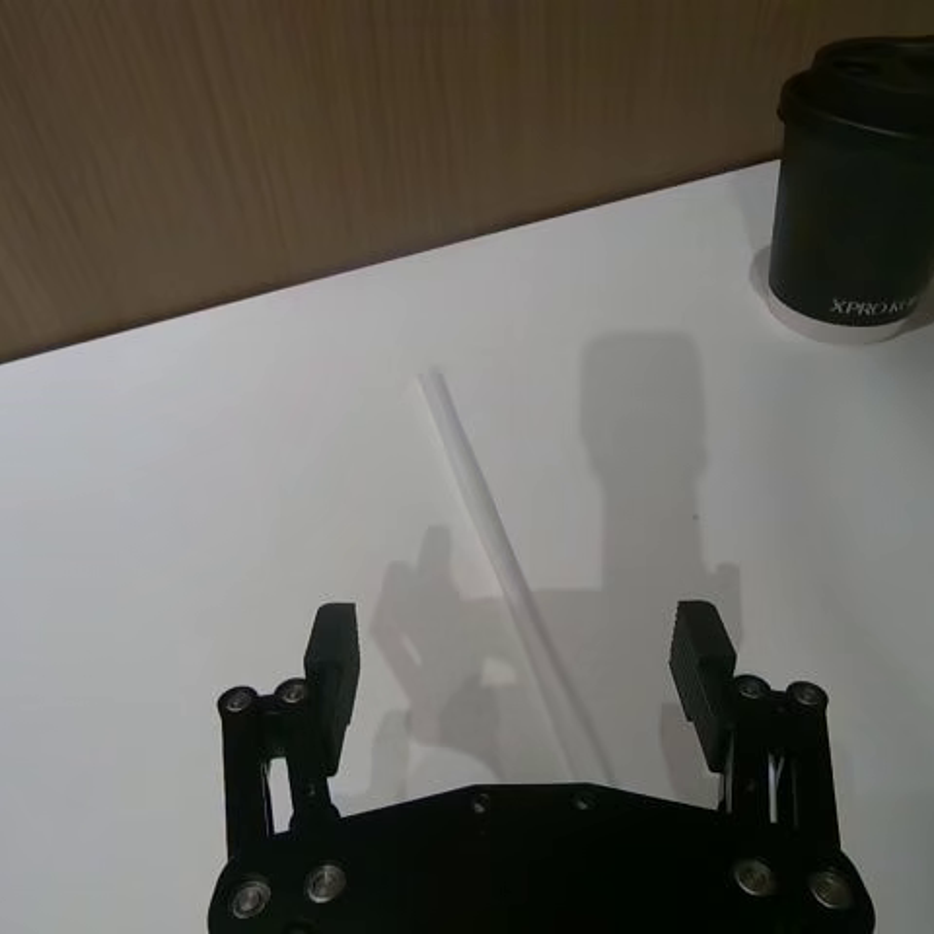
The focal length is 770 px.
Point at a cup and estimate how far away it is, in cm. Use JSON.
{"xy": [890, 195], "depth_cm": 27.9}
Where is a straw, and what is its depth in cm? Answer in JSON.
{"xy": [481, 497], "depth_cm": 28.4}
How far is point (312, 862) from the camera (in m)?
0.109
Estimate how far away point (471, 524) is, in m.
0.275
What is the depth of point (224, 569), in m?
0.266
